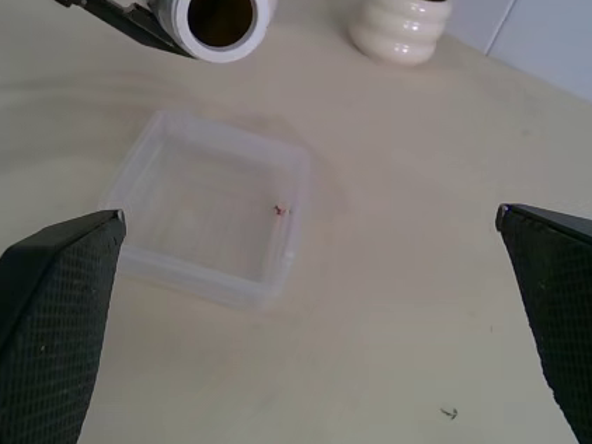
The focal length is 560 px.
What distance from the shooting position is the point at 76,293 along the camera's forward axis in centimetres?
7.8

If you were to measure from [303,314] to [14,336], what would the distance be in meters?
0.253

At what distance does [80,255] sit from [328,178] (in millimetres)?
336

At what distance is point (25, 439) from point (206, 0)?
222mm

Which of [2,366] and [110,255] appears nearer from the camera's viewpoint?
[2,366]

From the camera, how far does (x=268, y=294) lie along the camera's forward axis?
306mm

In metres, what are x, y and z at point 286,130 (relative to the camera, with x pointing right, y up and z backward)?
(-0.007, 0.074, -0.439)

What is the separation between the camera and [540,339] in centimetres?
9.3

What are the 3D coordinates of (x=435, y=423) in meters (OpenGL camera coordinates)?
(0.066, -0.095, -0.272)

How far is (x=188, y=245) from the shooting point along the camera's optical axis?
1.058 ft

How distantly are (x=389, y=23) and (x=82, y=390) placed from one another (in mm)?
562

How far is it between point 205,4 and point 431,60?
454mm

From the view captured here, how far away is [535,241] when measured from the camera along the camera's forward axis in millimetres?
93

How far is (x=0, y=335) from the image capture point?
2.40 inches

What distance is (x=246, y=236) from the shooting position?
0.343m

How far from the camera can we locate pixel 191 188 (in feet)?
1.179

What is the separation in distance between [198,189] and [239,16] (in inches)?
5.65

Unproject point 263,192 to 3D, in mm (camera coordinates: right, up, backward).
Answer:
(-22, 21, -375)

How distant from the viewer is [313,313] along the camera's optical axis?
0.312 m
